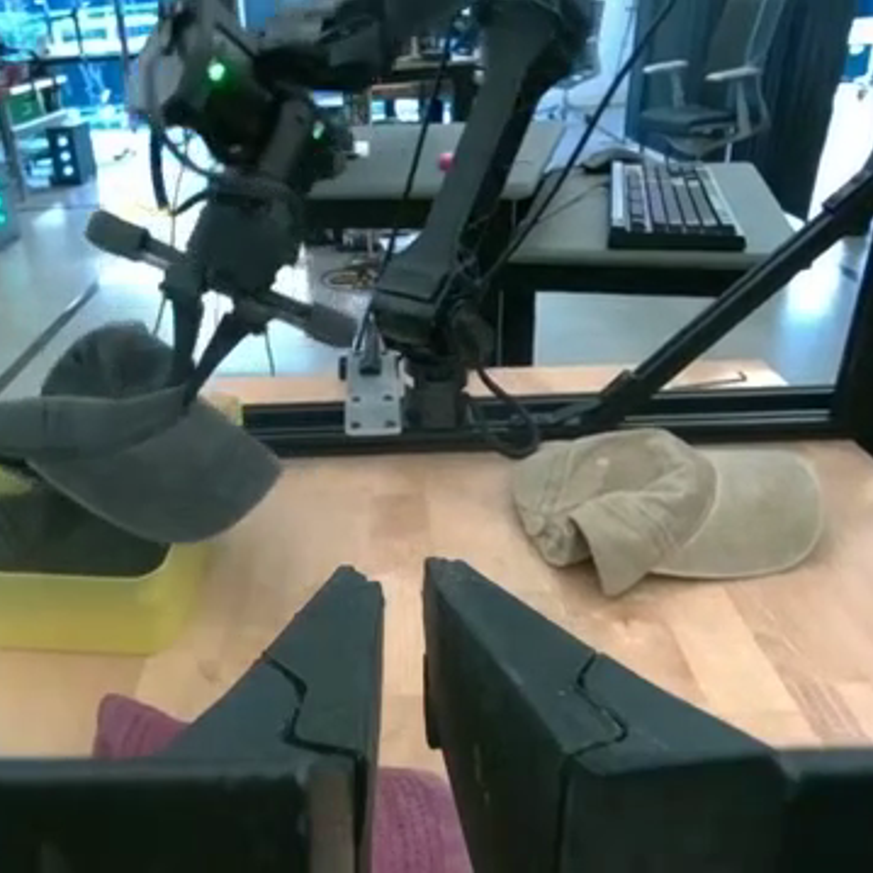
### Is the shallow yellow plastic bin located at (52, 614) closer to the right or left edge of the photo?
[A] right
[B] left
[B]

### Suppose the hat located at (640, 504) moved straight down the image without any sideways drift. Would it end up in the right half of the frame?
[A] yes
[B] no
[A]

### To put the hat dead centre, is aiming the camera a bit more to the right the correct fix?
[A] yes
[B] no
[A]

